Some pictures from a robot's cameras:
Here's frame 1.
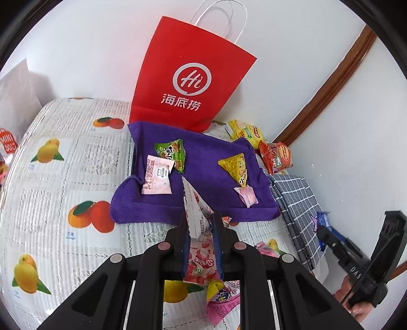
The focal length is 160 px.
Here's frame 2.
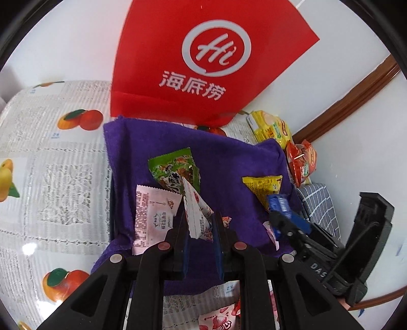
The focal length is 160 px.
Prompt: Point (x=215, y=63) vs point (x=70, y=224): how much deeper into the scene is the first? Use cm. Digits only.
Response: 3.3

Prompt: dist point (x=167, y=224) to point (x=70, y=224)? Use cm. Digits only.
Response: 11.7

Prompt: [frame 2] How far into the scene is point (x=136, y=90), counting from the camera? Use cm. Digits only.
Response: 17.9

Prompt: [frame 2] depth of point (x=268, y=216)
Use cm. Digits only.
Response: 27.0

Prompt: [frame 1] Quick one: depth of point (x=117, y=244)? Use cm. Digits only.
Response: 19.3

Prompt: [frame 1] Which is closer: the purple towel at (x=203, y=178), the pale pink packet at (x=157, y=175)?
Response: pale pink packet

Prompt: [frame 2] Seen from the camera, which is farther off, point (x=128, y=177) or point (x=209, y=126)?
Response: point (x=209, y=126)

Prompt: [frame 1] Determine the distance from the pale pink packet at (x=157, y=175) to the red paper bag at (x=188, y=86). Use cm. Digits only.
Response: 20.5

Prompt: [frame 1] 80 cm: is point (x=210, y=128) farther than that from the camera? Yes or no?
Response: No.

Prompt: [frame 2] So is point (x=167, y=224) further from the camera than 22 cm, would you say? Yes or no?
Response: No.

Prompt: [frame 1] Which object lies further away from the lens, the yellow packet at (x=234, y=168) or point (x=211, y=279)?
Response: yellow packet at (x=234, y=168)

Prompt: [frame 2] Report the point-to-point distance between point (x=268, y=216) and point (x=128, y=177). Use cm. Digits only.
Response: 24.6

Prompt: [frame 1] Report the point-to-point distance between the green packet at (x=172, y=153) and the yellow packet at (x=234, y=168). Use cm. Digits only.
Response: 15.8

